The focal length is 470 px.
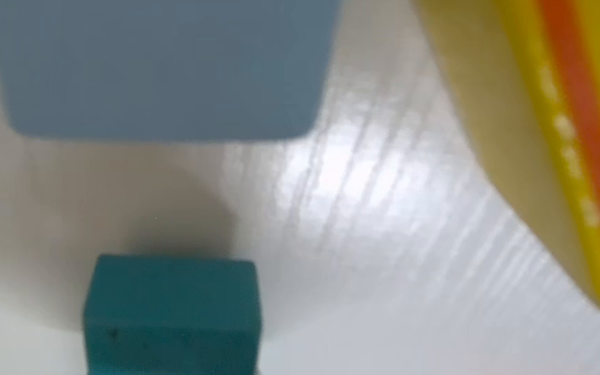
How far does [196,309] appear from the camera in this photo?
77 mm

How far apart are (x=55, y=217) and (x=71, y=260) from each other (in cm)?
1.1

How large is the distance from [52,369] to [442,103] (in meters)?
0.101

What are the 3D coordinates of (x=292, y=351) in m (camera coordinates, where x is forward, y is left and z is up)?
(0.115, 0.003, -0.035)

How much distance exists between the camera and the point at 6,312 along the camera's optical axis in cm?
9.3

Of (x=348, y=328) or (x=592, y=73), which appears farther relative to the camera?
(x=348, y=328)

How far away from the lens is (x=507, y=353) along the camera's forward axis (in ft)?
0.414

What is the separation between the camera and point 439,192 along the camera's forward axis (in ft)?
0.311

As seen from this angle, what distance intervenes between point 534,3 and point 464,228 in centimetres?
6.0

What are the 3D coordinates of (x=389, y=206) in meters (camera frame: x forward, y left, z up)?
(0.094, -0.015, -0.003)

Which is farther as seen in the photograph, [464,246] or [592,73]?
[464,246]

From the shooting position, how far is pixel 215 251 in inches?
3.65

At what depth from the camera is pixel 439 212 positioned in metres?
0.097

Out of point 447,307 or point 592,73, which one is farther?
point 447,307

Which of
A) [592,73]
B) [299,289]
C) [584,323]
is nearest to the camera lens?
[592,73]

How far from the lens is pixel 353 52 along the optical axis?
7.5cm

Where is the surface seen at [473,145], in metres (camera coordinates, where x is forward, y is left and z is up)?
(0.088, -0.027, 0.007)

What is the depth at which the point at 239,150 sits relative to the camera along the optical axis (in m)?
0.080

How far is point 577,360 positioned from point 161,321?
101 millimetres

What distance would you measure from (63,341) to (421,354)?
3.25 inches

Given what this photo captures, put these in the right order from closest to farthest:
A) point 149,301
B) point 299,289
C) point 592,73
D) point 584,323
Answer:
point 592,73, point 149,301, point 299,289, point 584,323

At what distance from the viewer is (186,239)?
0.090 meters
